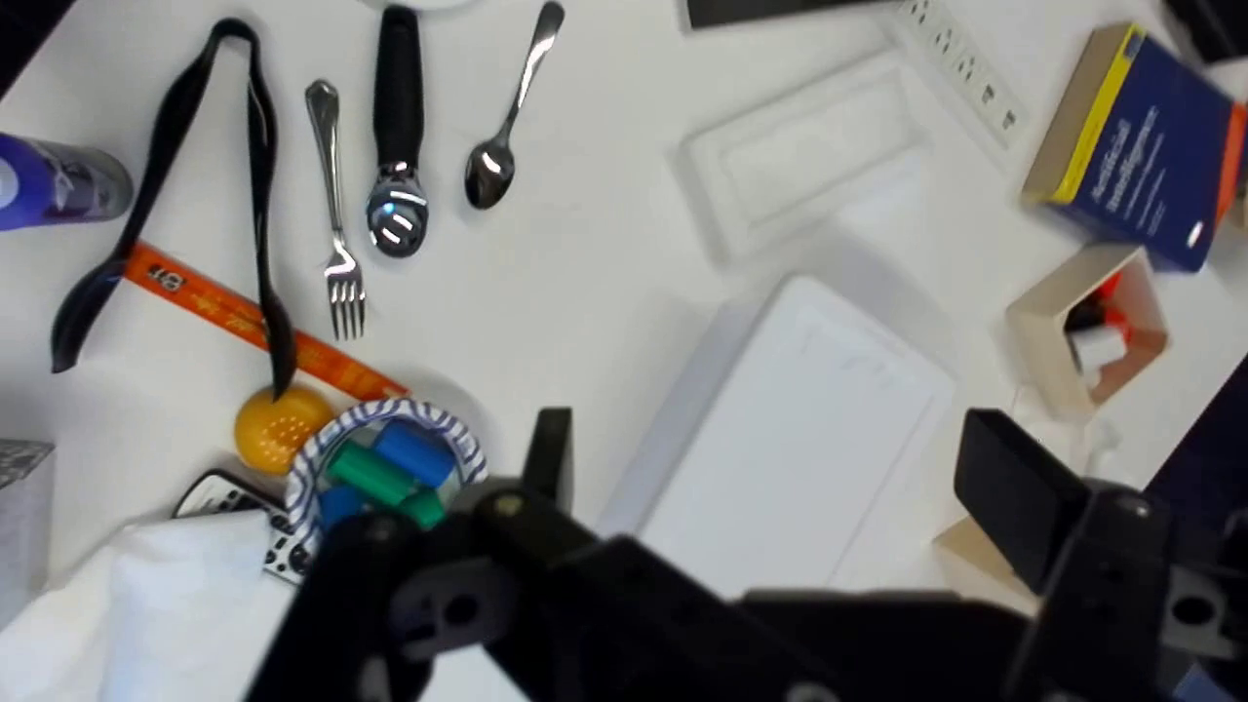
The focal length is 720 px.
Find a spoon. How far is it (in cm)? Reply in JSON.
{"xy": [491, 159], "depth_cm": 55.6}
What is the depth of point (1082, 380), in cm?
74.5
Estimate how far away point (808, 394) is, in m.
0.58
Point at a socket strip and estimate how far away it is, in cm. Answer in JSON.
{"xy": [933, 32], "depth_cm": 67.7}
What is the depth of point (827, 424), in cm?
59.4
